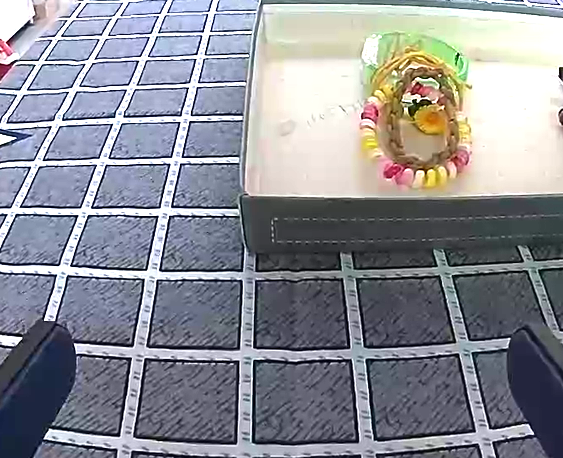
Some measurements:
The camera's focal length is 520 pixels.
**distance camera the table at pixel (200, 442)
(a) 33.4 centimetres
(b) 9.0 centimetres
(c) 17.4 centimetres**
(c) 17.4 centimetres

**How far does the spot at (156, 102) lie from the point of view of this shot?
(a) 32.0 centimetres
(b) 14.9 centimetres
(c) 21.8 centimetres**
(a) 32.0 centimetres

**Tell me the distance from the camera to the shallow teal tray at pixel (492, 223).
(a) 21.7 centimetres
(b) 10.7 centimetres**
(a) 21.7 centimetres

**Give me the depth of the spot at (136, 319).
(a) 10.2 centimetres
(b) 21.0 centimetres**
(b) 21.0 centimetres

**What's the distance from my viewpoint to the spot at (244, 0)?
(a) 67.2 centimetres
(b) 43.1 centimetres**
(b) 43.1 centimetres

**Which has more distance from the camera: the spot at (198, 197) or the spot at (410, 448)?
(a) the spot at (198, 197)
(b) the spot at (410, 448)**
(a) the spot at (198, 197)

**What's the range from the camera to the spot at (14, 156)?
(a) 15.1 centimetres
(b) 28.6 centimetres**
(b) 28.6 centimetres

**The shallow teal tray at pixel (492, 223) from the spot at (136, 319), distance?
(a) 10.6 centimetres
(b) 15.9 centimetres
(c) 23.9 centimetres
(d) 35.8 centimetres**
(b) 15.9 centimetres

